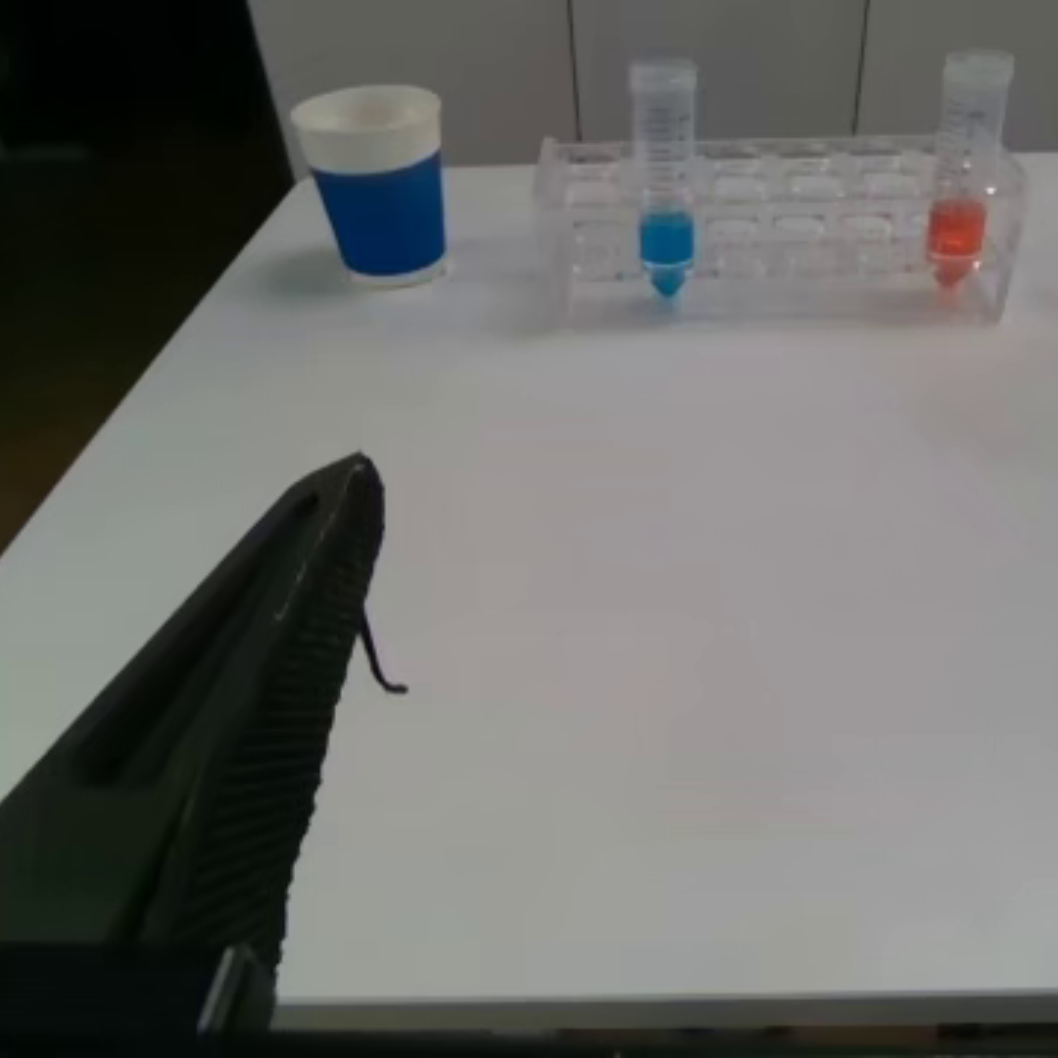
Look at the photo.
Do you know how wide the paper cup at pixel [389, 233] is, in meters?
0.063 meters.
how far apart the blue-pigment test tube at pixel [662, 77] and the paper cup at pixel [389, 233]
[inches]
6.8 inches.
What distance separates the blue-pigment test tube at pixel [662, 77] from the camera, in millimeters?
440 millimeters.
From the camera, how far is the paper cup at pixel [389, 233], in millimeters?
516 millimeters.
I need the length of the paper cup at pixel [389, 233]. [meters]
0.107 meters.
